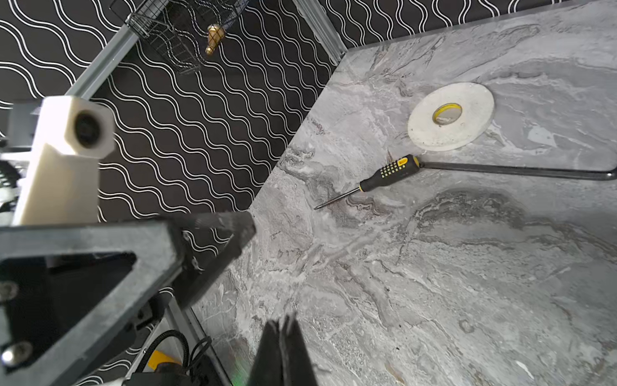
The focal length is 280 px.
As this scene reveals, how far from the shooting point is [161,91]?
540 mm

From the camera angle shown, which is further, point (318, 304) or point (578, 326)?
point (318, 304)

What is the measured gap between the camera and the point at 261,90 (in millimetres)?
688

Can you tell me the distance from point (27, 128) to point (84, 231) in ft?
0.315

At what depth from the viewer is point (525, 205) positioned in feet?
1.128

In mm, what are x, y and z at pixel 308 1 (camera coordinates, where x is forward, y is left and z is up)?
(702, 1, 461)

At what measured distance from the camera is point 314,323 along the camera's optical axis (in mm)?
418

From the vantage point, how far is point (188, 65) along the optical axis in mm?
562

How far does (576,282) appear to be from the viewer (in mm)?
291

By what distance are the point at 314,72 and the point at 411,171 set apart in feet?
1.557

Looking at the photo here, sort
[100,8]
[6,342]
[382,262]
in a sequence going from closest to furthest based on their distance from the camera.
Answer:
1. [6,342]
2. [382,262]
3. [100,8]

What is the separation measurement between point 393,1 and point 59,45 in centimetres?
64.8

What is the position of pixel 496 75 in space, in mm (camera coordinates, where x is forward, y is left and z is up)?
(448, -282, 168)

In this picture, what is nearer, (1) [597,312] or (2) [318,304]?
(1) [597,312]

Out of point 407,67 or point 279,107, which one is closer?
point 407,67

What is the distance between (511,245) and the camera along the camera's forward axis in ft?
1.091

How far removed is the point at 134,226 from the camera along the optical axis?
95 millimetres

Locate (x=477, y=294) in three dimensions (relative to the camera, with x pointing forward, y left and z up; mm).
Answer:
(329, -178, -101)

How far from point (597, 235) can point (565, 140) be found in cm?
11.0

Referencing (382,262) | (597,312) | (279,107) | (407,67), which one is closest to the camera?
(597,312)

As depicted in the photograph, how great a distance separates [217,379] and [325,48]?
766 mm

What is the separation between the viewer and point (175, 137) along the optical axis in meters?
0.576

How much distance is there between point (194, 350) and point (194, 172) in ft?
1.094
